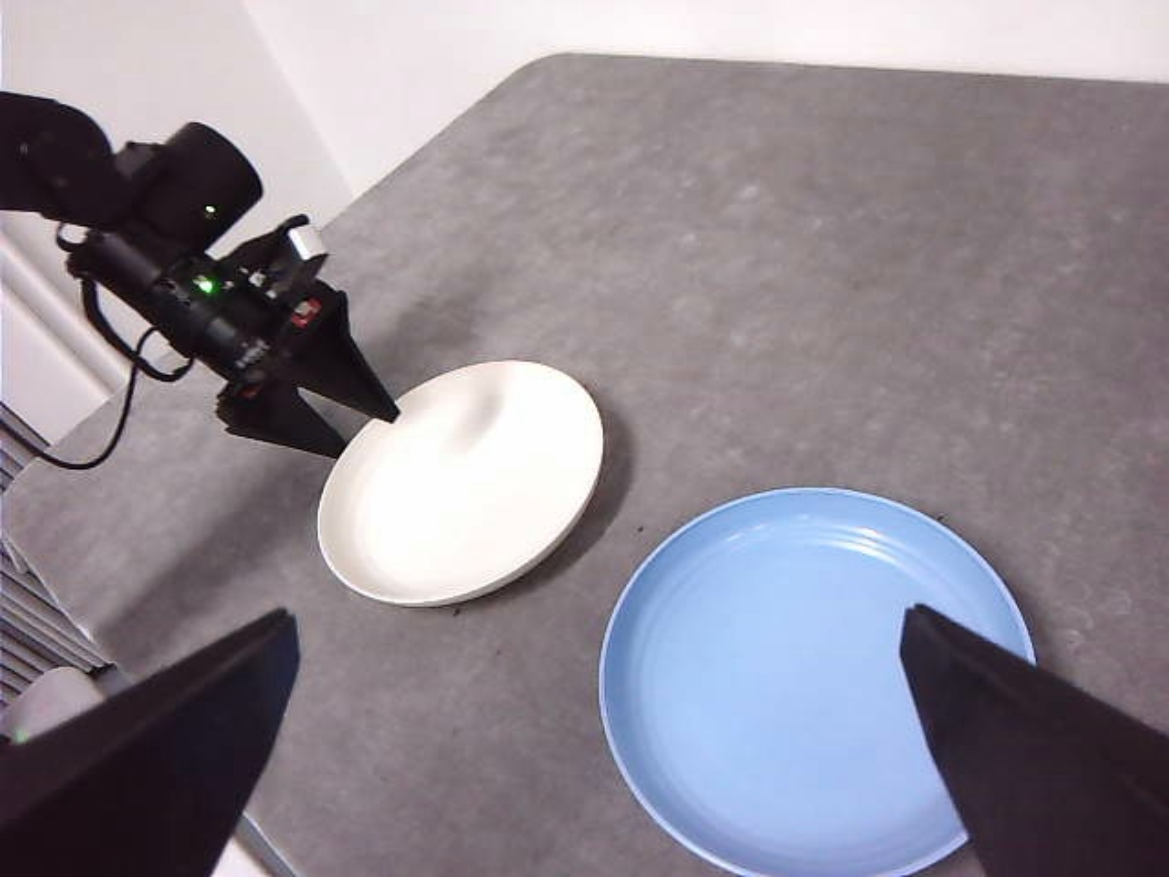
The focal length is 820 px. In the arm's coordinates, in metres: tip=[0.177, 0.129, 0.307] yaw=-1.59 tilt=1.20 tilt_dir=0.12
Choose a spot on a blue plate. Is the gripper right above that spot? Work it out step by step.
Blue plate: at (760, 717)
Spot straight below the gripper: below the picture
Gap right in the picture ≈ -0.011 m
Gap up in the picture ≈ 0.125 m
Picture right, in the arm's axes = (cos(yaw), sin(yaw)) = (cos(-1.59), sin(-1.59)) = (-0.019, -1.000)
Picture up, in the arm's axes = (-sin(yaw), cos(yaw)) = (1.000, -0.019)
Move = gap right * picture right + gap up * picture up = -0.011 * (-0.019, -1.000) + 0.125 * (1.000, -0.019) = (0.125, 0.009) m
Target = tip + move = (0.177, 0.129) + (0.125, 0.009) = (0.302, 0.138) m
Length of the move = sqrt(0.125^2 + 0.009^2) = 0.125 m
Lined up (within 0.02 m)? 0.125 >= 0.02, so no
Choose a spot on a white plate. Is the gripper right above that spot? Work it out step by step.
White plate: at (448, 501)
Spot straight below the gripper: below the picture
Gap right in the picture ≈ -0.196 m
Gap up in the picture ≈ 0.299 m
Picture right, in the arm's axes = (cos(yaw), sin(yaw)) = (cos(-1.59), sin(-1.59)) = (-0.019, -1.000)
Picture up, in the arm's axes = (-sin(yaw), cos(yaw)) = (1.000, -0.019)
Move = gap right * picture right + gap up * picture up = -0.196 * (-0.019, -1.000) + 0.299 * (1.000, -0.019) = (0.303, 0.190) m
Target = tip + move = (0.177, 0.129) + (0.303, 0.190) = (0.480, 0.319) m
Length of the move = sqrt(0.303^2 + 0.190^2) = 0.358 m
Lined up (within 0.02 m)? 0.358 >= 0.02, so no
